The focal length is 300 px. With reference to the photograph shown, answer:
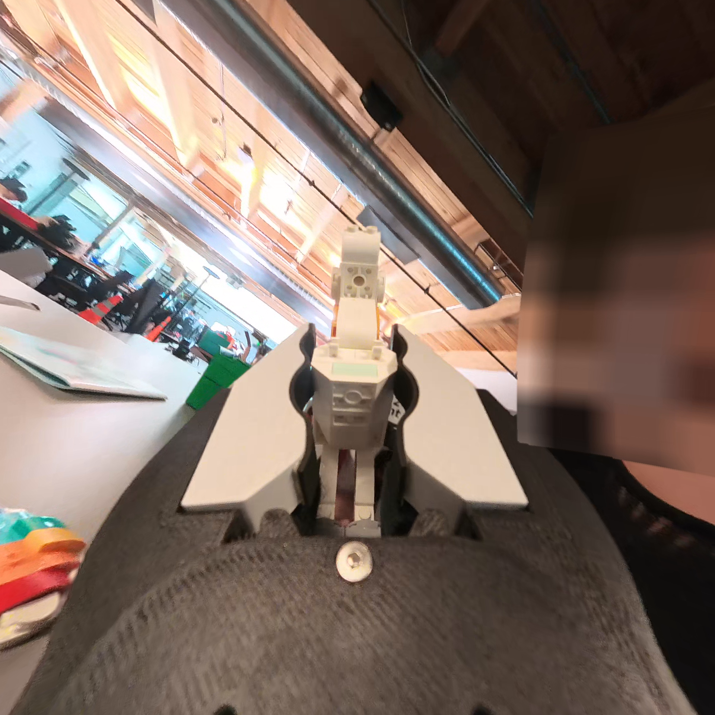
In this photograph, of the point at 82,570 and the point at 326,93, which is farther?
the point at 326,93

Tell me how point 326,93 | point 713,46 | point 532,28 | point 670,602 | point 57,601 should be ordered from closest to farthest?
point 57,601 < point 670,602 < point 713,46 < point 532,28 < point 326,93

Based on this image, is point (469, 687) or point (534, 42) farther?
point (534, 42)

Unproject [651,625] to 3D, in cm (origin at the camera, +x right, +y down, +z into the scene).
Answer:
(17.3, 15.7, 17.6)

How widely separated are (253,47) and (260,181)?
109.83 inches

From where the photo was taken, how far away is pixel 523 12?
176.6cm

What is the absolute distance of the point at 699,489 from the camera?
21.2 centimetres

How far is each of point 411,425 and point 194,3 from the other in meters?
3.17

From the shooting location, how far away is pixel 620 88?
1.83 m

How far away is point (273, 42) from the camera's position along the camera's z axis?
2.02 m

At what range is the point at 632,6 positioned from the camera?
1.57 metres

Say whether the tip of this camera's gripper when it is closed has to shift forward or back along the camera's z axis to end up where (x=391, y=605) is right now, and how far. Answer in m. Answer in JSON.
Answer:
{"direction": "back", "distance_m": 0.107}

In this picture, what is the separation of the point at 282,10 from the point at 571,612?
371.4 centimetres

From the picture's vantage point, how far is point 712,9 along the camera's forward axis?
1454 millimetres

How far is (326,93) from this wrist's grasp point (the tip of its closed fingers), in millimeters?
2774

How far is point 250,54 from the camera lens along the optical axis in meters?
2.05

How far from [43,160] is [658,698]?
7667 mm

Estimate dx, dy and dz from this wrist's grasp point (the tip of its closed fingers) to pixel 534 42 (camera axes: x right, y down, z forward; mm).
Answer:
(1094, -1928, 1697)

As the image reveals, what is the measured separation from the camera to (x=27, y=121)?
4.69 m

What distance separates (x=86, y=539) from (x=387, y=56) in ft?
8.89

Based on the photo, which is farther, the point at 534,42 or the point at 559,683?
the point at 534,42

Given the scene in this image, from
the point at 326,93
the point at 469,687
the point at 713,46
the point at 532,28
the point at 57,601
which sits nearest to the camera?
the point at 469,687

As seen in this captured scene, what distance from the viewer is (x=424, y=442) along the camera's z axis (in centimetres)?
7.6

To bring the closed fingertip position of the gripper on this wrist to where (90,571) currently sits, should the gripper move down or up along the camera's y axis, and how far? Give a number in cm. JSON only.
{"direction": "down", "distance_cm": 5.2}

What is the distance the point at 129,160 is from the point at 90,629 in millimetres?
7018

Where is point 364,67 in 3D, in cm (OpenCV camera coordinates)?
(4.3, -189.7, 196.3)

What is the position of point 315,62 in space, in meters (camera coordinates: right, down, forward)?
(-0.374, -2.633, 2.680)
